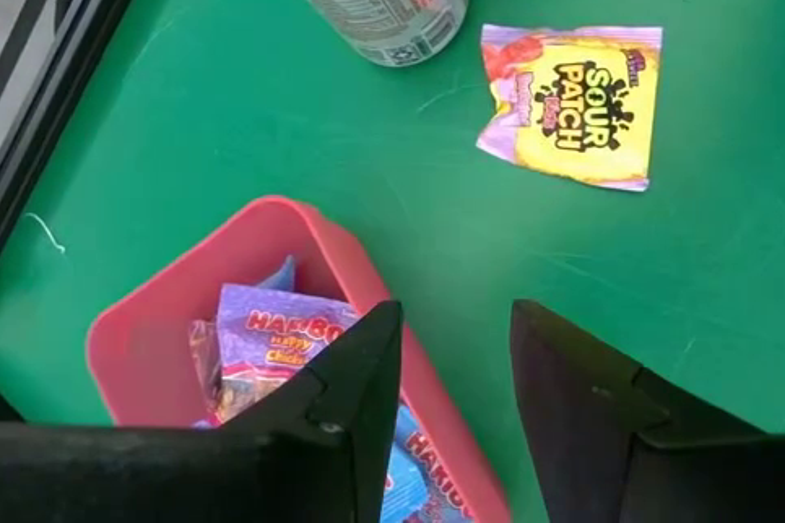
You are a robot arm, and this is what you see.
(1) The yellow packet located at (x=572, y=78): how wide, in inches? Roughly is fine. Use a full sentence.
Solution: The yellow packet located at (x=572, y=78) has a width of 3 in.
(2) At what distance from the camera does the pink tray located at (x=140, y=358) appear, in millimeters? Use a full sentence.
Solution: From the viewpoint of this photo, the pink tray located at (x=140, y=358) is 256 mm away.
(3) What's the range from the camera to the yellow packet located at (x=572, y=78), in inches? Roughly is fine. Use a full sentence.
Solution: The range from the camera to the yellow packet located at (x=572, y=78) is 9 in.
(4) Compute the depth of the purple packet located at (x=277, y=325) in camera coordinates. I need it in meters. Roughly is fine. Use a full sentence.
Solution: From where the picture was taken, the purple packet located at (x=277, y=325) is about 0.24 m away.
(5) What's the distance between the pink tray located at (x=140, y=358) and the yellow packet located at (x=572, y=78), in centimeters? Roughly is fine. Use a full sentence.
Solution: Taking depth into account, the pink tray located at (x=140, y=358) and the yellow packet located at (x=572, y=78) are 24 cm apart.
